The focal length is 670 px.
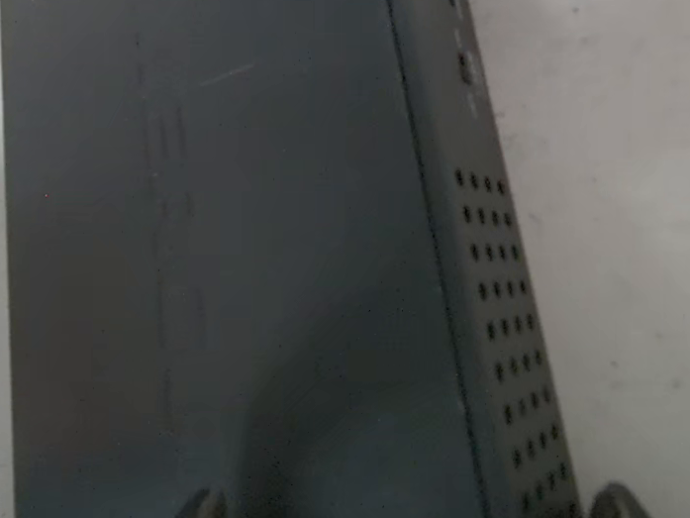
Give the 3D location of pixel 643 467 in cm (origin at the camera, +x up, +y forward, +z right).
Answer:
(-2.8, 9.8, 4.4)

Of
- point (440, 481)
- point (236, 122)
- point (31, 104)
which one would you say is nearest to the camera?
point (440, 481)

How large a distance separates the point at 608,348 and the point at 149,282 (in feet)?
0.252

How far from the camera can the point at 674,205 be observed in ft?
0.310

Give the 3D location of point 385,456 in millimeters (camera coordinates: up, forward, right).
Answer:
(-24, 94, 6)

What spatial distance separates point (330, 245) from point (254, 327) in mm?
18

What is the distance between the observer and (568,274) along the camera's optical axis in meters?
0.104

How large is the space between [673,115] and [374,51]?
4.6 cm

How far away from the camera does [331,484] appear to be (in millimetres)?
99

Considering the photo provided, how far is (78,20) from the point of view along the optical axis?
0.446 feet

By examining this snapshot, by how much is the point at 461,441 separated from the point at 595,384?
0.028 m

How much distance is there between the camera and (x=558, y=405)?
0.105 m

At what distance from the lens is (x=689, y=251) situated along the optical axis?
0.307ft

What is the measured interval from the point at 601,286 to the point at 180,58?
0.263ft

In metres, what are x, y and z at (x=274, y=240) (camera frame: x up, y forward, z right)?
(0.003, 0.105, -0.010)

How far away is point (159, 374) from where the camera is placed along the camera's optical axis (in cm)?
12.0

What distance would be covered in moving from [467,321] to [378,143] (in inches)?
1.03

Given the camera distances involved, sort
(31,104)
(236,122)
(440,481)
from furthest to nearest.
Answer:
(31,104)
(236,122)
(440,481)

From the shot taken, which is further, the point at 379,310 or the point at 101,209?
the point at 101,209

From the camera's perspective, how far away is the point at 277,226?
0.344 ft

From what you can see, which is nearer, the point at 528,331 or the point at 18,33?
the point at 528,331

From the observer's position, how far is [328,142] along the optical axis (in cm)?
9.9
